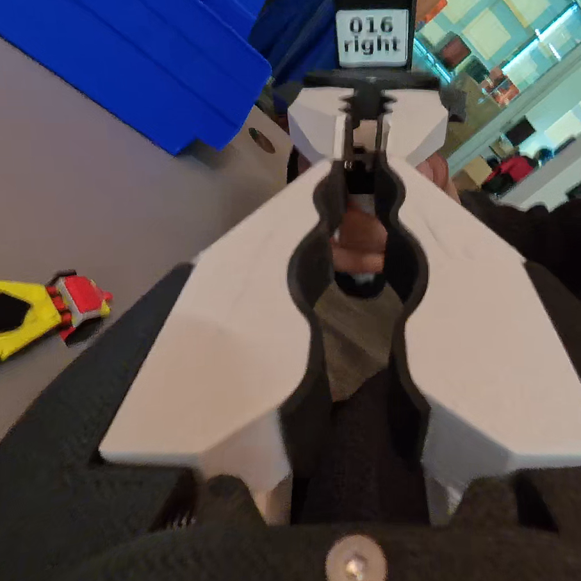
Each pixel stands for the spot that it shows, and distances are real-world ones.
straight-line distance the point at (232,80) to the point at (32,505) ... 31.1 cm
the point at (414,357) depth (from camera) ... 7.7 cm
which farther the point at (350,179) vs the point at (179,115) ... the point at (179,115)
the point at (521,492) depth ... 6.3 cm
